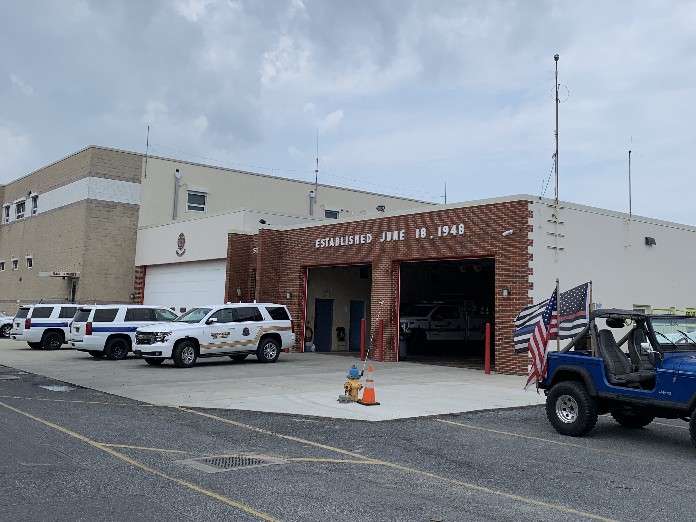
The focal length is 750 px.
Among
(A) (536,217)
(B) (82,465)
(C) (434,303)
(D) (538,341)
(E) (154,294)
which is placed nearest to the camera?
(B) (82,465)

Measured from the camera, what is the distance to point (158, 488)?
24.0 feet

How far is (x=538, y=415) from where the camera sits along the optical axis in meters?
13.1

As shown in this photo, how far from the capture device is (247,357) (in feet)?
81.6

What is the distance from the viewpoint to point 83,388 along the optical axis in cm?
1642

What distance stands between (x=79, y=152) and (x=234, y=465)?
34755 millimetres

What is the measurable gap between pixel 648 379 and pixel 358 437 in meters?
4.09

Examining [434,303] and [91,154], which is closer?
[434,303]

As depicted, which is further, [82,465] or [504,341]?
[504,341]

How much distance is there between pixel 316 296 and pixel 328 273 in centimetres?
107

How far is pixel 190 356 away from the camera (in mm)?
21308

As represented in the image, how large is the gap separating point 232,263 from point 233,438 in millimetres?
20623

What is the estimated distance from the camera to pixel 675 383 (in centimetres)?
974

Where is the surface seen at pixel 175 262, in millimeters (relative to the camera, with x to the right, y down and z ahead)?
(-8157, 70, 35498)

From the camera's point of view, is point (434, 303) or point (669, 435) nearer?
point (669, 435)

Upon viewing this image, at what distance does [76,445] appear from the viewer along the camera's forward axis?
9430mm

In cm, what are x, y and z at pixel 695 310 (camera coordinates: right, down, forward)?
(1097, 155, 2347)

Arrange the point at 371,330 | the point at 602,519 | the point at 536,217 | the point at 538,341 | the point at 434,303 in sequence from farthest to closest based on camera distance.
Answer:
the point at 434,303, the point at 371,330, the point at 536,217, the point at 538,341, the point at 602,519

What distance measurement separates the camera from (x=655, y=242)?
77.0 feet

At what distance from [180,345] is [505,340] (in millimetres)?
8947

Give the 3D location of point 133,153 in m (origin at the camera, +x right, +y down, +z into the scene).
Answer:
(-11.35, -5.70, 39.54)

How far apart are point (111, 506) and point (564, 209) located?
16.7m

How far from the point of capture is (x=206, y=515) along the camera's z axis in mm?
6365
